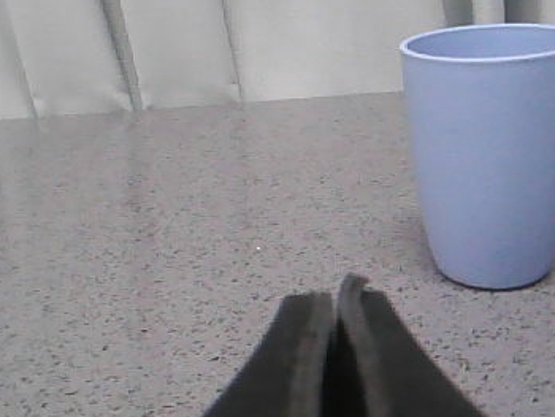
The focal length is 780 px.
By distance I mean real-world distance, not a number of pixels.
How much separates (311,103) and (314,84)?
0.083 ft

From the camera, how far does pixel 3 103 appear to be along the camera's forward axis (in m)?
0.695

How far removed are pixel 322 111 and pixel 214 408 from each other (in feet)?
1.836

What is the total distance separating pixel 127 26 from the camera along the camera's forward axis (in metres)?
0.651

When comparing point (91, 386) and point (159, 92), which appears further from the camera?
point (159, 92)

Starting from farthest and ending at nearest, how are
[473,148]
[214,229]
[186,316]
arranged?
[214,229] → [186,316] → [473,148]

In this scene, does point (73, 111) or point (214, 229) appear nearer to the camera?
point (214, 229)

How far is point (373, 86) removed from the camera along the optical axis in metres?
0.672

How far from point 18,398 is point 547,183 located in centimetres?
22.0

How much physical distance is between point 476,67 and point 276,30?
1.287 feet

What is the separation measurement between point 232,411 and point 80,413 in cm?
21.9

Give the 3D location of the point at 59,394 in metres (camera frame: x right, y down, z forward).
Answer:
(-0.080, 0.068, 0.300)

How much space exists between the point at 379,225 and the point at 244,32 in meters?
0.308

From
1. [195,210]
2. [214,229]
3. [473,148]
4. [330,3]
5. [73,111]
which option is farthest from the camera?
[73,111]

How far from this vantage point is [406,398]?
86 millimetres

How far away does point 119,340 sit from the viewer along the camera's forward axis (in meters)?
0.331

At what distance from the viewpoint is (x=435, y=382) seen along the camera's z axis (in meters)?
0.089

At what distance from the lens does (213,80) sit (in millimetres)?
673

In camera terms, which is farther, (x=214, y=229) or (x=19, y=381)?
(x=214, y=229)

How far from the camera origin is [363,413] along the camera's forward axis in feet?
0.286

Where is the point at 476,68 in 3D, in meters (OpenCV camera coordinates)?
(0.075, -0.053, 0.286)

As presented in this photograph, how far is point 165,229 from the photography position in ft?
1.438

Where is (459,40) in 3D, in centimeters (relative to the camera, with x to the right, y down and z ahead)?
(8.4, -7.8, 35.4)
